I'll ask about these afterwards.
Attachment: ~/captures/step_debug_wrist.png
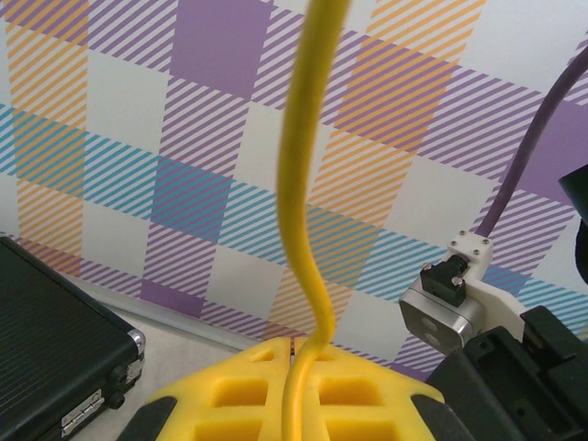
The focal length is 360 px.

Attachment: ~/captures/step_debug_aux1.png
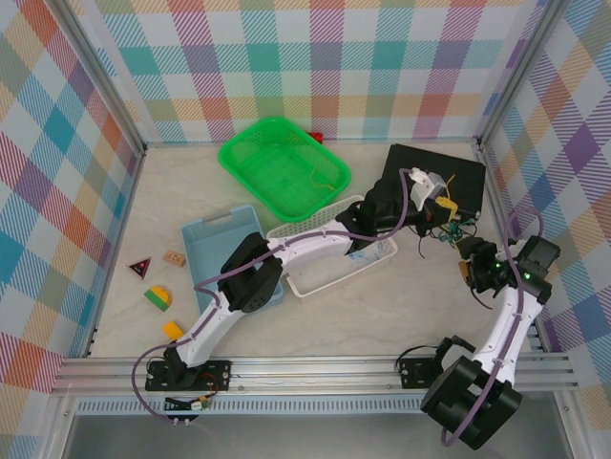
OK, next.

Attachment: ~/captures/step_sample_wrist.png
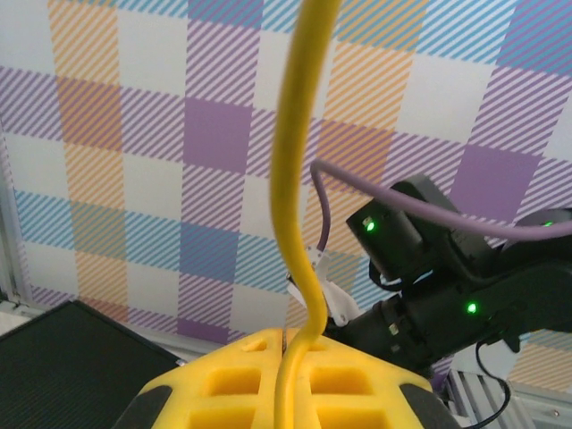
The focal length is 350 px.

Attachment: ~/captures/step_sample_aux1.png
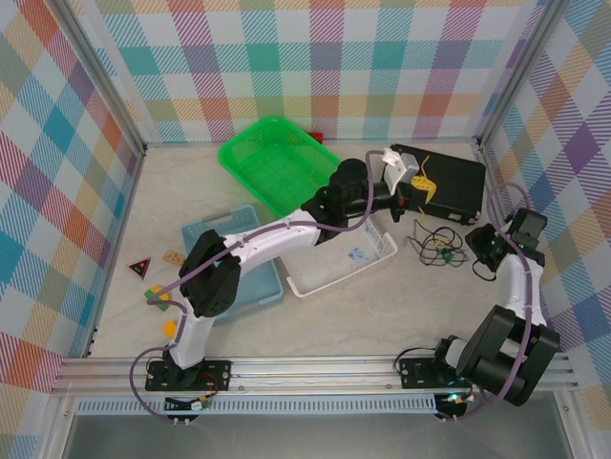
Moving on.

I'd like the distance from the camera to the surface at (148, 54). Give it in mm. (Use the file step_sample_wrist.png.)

429mm

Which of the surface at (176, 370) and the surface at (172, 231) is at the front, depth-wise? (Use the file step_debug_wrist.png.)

The surface at (176, 370)

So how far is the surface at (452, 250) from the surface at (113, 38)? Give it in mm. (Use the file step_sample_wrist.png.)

445mm

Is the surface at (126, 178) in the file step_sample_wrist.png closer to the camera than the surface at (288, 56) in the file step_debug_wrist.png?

No

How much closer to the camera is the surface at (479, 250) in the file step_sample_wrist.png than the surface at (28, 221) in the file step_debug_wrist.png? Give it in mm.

236mm

